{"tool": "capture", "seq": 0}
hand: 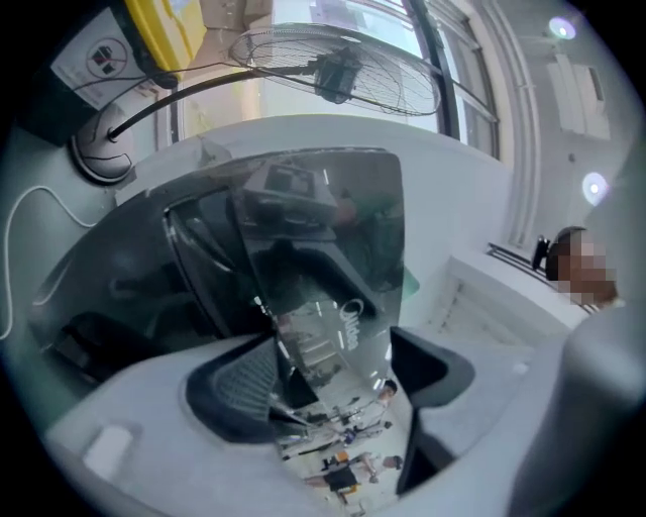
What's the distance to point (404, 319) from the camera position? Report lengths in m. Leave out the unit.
1.571
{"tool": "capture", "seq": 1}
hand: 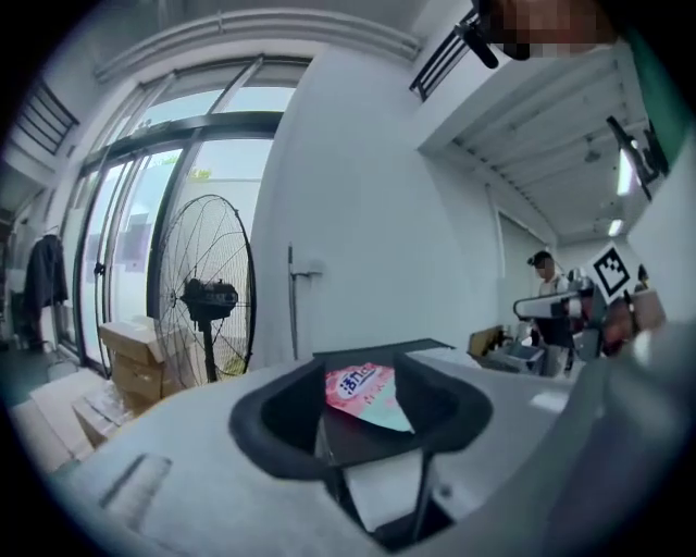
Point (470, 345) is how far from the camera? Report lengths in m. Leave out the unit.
1.251
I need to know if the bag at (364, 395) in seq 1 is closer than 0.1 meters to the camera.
no
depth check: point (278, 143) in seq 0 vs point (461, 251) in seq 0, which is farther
point (461, 251) in seq 0
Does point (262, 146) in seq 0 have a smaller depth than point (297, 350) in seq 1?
yes
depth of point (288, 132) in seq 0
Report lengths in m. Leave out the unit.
0.587
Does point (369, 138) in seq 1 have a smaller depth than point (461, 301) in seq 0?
yes
